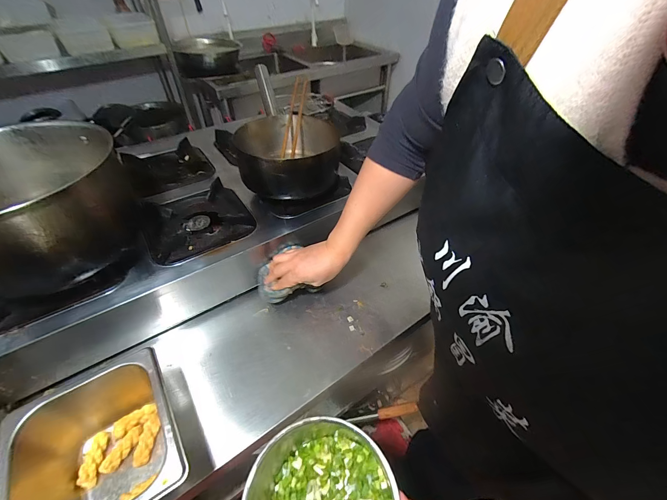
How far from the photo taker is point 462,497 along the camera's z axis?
0.832 meters

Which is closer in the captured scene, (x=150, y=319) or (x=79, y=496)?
(x=79, y=496)

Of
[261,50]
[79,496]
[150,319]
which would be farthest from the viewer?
[261,50]

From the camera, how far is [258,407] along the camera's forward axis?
0.448m

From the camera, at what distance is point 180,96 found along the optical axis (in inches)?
70.79

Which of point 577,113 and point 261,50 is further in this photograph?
point 261,50

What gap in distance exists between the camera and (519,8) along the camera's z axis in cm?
17.3

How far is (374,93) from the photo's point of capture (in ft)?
6.990

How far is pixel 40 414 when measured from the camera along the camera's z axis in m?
0.352

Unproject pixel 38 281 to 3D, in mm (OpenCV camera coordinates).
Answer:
(-374, 39, 382)

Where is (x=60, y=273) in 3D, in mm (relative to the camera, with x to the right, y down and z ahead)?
(-355, 30, 391)

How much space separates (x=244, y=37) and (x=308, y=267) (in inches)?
84.05

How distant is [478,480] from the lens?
0.855 m

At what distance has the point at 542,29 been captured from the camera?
0.168 m

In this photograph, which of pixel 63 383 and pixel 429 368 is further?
pixel 429 368

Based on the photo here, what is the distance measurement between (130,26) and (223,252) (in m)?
1.647

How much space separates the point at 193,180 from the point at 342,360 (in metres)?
0.505

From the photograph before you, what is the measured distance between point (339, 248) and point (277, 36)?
2.292m

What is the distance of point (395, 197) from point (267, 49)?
2.185 metres

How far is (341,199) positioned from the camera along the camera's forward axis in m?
0.625

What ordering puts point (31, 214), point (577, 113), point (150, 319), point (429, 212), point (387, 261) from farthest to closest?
point (387, 261)
point (150, 319)
point (31, 214)
point (429, 212)
point (577, 113)

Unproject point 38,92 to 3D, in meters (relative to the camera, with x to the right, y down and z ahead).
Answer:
(-1.403, -0.753, 1.436)

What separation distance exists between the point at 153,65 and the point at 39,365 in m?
1.638
